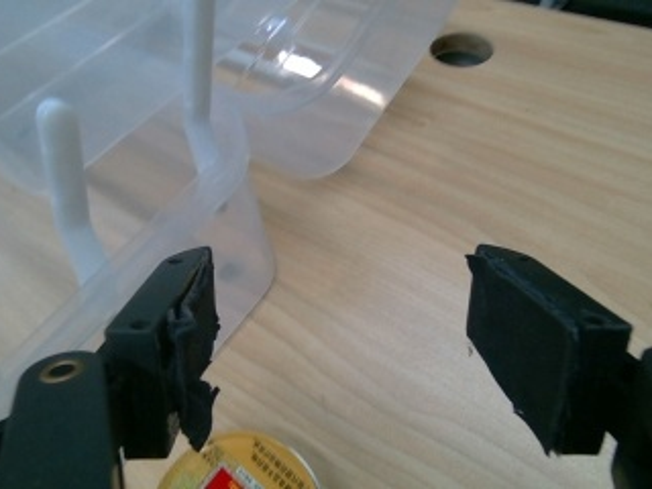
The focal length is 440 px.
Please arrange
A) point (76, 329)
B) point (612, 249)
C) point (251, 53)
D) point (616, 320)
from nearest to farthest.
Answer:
1. point (616, 320)
2. point (76, 329)
3. point (612, 249)
4. point (251, 53)

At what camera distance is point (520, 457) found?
0.19 m

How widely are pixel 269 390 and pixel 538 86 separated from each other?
285 millimetres

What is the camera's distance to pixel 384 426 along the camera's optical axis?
0.667 ft

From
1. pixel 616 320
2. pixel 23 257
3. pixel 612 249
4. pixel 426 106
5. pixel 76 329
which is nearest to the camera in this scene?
pixel 616 320

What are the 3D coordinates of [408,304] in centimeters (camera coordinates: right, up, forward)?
(4.3, -3.2, 23.8)

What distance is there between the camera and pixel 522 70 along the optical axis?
0.34m

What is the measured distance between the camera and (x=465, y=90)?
33.5 cm

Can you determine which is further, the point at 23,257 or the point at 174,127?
the point at 174,127

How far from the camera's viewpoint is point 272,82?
1.192ft

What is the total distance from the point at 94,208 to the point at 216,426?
0.18m

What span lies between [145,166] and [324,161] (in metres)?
0.13

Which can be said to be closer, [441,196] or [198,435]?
[198,435]

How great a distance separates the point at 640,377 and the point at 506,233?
20.3cm

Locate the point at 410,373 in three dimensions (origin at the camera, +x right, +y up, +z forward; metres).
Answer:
(0.041, -0.063, 0.216)

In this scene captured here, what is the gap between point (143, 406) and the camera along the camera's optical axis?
6.9 centimetres

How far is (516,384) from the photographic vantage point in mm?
83

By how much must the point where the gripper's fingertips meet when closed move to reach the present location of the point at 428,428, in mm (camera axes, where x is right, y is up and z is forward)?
(43, -76, 89)

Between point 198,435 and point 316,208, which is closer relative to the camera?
point 198,435

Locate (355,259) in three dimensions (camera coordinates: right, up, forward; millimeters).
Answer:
(17, -9, 257)

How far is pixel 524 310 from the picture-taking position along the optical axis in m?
0.08

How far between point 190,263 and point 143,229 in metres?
0.07

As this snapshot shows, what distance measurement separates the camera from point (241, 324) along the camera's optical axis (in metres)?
0.24

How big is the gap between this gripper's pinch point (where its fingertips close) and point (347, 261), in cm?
14.4

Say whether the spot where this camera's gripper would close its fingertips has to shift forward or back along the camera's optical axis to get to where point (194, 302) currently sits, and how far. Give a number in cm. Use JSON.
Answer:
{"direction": "back", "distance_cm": 3.0}

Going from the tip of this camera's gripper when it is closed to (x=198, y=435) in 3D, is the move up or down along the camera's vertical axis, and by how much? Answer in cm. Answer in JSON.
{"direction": "down", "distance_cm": 2.9}

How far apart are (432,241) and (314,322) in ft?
0.28
